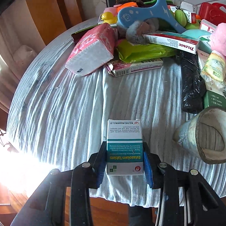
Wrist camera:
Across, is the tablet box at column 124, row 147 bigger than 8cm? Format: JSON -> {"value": false}
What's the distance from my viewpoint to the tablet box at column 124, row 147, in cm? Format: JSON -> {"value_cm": 9.8}
